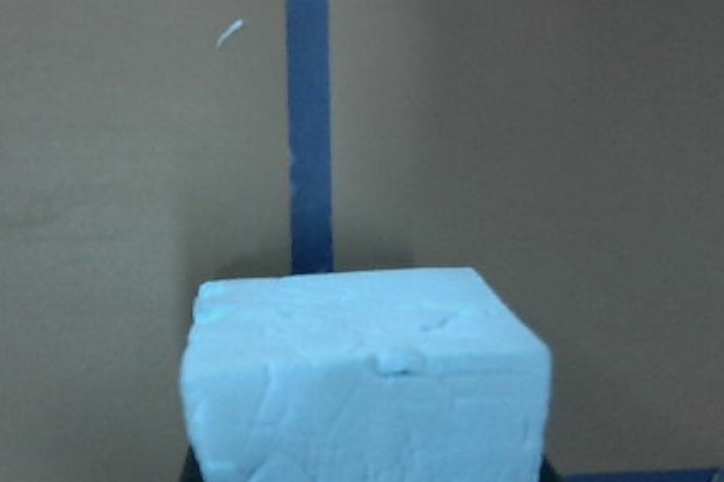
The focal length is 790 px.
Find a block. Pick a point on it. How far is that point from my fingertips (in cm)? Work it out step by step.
Where the fingertips would meet: pixel (360, 476), depth ≈ 16.0 cm
Block: pixel (368, 407), depth ≈ 13.5 cm
Forward = object depth - fingertip depth = 13.5 - 16.0 = -2.5 cm
Right of the fingertips ≈ 0.0 cm
Down from the fingertips ≈ -2.1 cm
Total distance = sqrt(forward^2 + right^2 + down^2) = sqrt((-2.5)^2 + 0.0^2 + (-2.1)^2) = 3.3 cm
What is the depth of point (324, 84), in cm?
20.1
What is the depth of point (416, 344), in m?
0.137
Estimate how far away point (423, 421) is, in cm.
13.6
